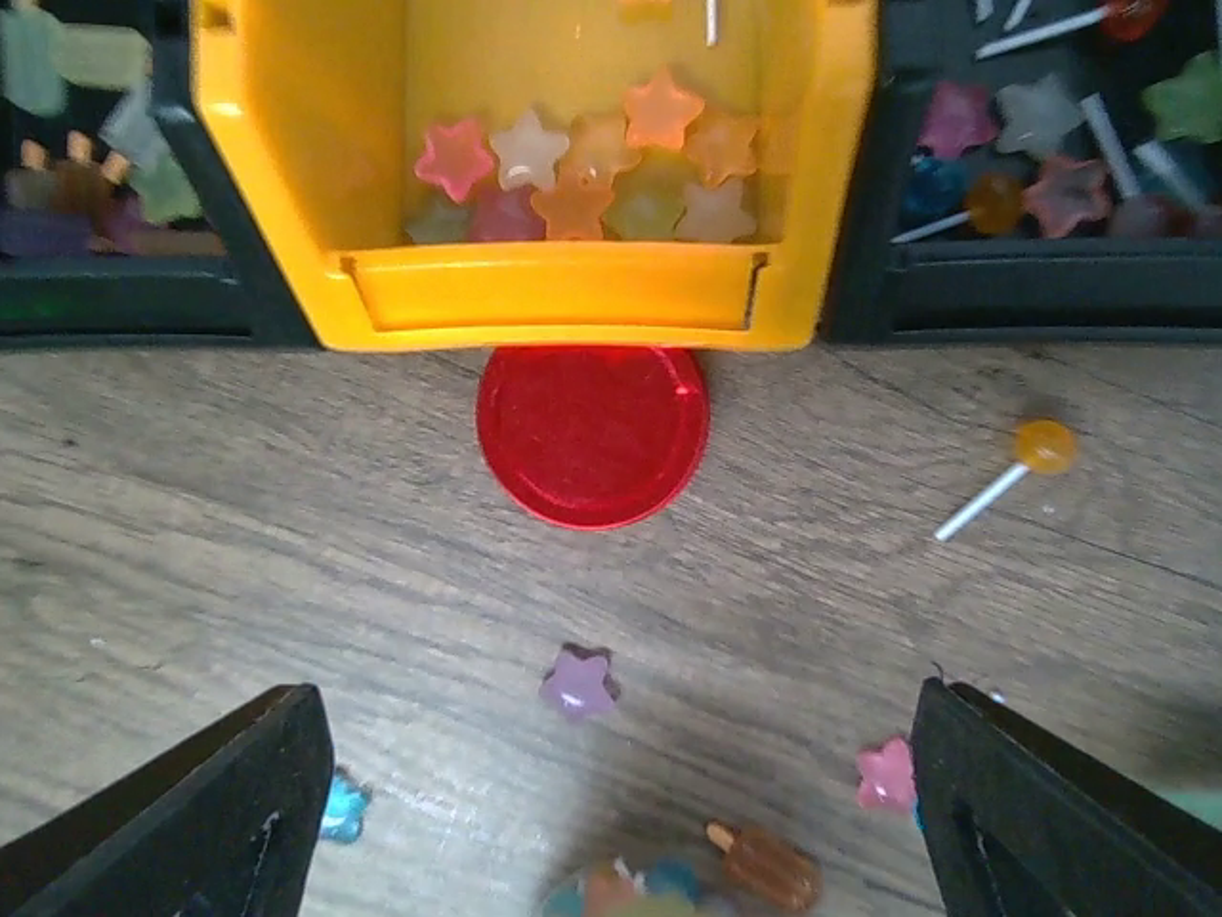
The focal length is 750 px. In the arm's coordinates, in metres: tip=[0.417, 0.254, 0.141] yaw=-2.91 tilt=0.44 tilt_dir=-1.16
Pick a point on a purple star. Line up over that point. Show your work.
Purple star: at (575, 686)
Going straight down, the gripper lands at: (653, 578)
Error right in the image ≈ -0.022 m
Error up in the image ≈ -0.032 m
Image right, in the arm's axes = (cos(yaw), sin(yaw)) = (cos(-2.91), sin(-2.91)) = (-0.973, -0.230)
Image up, in the arm's axes = (-sin(yaw), cos(yaw)) = (0.230, -0.973)
Move = error right × image right + error up × image up = -0.022 × (-0.973, -0.230) + (-0.032) × (0.230, -0.973) = (0.014, 0.036) m
Target = tip + move = (0.417, 0.254) + (0.014, 0.036) = (0.431, 0.290) m
Length of the move = √(0.014² + 0.036²) = 0.039 m
Lined up before moving (within 0.02 m)? 0.039 ≥ 0.02, so no
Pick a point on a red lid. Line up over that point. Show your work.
Red lid: at (592, 430)
Going straight down, the gripper lands at: (653, 578)
Error right in the image ≈ -0.016 m
Error up in the image ≈ 0.042 m
Image right, in the arm's axes = (cos(yaw), sin(yaw)) = (cos(-2.91), sin(-2.91)) = (-0.973, -0.230)
Image up, in the arm's axes = (-sin(yaw), cos(yaw)) = (0.230, -0.973)
Move = error right × image right + error up × image up = -0.016 × (-0.973, -0.230) + 0.042 × (0.230, -0.973) = (0.025, -0.037) m
Target = tip + move = (0.417, 0.254) + (0.025, -0.037) = (0.442, 0.217) m
Length of the move = √(0.025² + (-0.037)²) = 0.045 m
Lined up before moving (within 0.02 m)? 0.045 ≥ 0.02, so no
